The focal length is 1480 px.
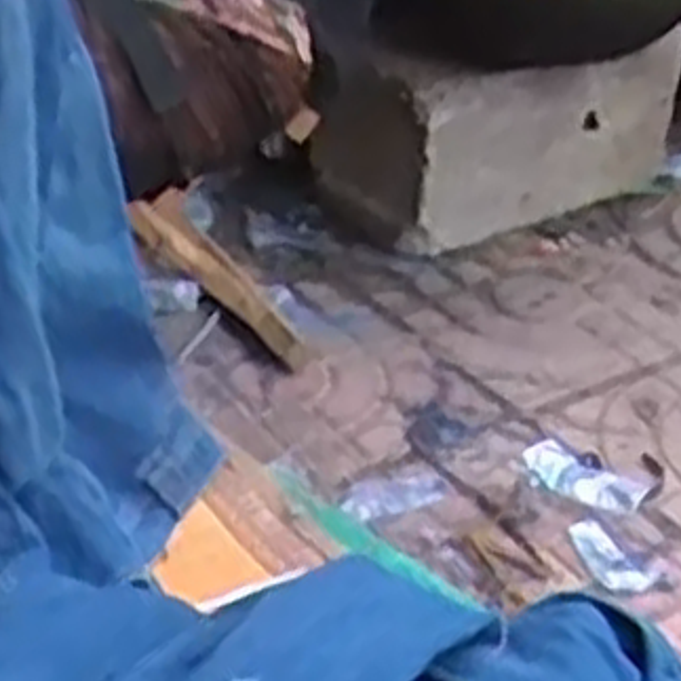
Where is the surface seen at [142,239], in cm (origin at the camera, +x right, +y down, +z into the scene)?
(-16.8, -8.6, 124.9)

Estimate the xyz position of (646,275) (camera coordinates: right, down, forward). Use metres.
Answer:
(0.316, -0.068, 1.524)

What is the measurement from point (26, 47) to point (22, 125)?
4.9 cm

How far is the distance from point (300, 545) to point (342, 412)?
0.195 meters

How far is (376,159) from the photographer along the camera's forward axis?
57.67 inches

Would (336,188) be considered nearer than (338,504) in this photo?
No

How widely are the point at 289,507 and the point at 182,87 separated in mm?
331

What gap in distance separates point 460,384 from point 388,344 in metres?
0.091

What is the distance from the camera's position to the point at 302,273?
4.844ft

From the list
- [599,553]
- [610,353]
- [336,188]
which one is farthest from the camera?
[336,188]

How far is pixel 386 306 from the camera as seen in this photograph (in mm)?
1432

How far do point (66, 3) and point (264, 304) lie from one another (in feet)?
1.532

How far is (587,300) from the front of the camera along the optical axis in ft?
4.805

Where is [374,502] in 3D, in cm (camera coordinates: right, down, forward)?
(2.7, 12.9, 117.8)

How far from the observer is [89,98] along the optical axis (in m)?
0.957

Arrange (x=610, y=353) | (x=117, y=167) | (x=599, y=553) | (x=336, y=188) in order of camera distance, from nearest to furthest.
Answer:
(x=117, y=167), (x=599, y=553), (x=610, y=353), (x=336, y=188)

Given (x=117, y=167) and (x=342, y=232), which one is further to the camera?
(x=342, y=232)

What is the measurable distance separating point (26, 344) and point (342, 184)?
0.720 metres

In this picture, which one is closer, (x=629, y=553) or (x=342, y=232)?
(x=629, y=553)

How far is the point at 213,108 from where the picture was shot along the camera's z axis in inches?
41.78

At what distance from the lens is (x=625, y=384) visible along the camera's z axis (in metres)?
1.327

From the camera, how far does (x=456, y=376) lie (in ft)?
4.374

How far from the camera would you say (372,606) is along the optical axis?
567mm
